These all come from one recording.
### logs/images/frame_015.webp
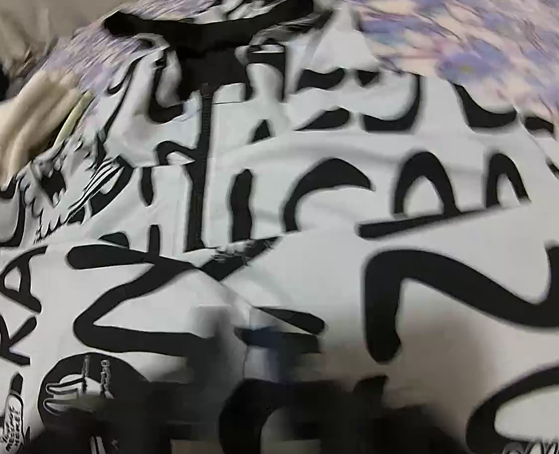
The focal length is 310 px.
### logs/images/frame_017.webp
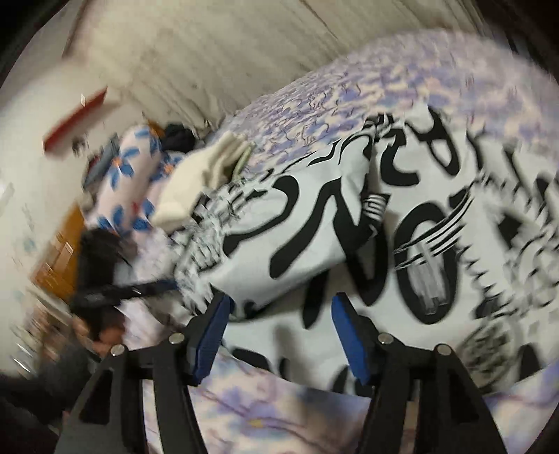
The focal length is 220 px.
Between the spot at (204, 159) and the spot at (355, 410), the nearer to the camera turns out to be the spot at (355, 410).
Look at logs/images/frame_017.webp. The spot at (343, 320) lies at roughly 9.9cm from the camera.
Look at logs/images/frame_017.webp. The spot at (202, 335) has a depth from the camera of 8.0cm.
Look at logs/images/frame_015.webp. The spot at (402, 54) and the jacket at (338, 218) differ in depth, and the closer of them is the jacket at (338, 218).
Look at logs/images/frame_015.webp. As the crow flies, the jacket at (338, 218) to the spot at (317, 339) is 6.1cm.
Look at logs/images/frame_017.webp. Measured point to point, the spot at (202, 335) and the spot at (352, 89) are 57.4cm apart.
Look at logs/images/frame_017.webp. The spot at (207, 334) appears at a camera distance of 8.2cm.
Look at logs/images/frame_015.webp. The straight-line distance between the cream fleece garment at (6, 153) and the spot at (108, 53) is 32.1cm.
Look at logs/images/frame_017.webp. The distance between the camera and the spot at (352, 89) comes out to 41.3cm.
